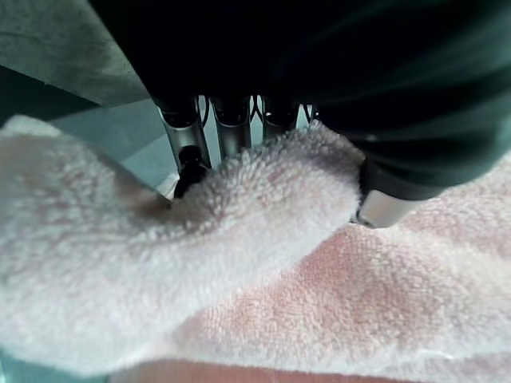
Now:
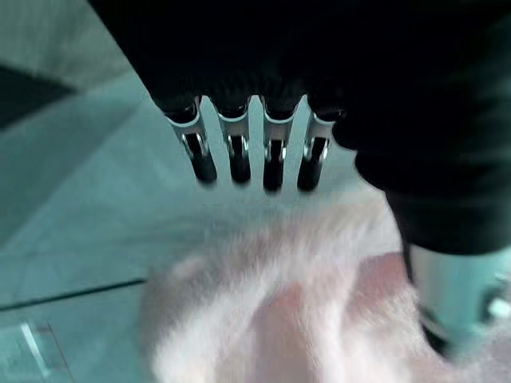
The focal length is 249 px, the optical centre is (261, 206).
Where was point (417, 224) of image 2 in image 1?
on the gripper
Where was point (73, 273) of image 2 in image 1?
hidden
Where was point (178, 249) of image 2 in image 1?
hidden
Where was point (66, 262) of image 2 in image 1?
hidden
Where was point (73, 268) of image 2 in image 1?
hidden
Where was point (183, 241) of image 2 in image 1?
hidden
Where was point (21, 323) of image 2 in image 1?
out of view
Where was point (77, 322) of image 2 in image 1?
hidden
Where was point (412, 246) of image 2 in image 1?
on the gripper
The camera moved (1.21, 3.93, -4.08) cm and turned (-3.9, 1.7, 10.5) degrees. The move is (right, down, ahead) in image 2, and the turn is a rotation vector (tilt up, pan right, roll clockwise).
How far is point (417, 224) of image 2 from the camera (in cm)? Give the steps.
Same point in image 1: it moves with the camera, so can't triangulate
Estimated depth ≈ 6.9 cm
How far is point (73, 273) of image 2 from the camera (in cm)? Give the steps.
Same point in image 1: hidden, so can't triangulate
Estimated depth ≈ 31.6 cm
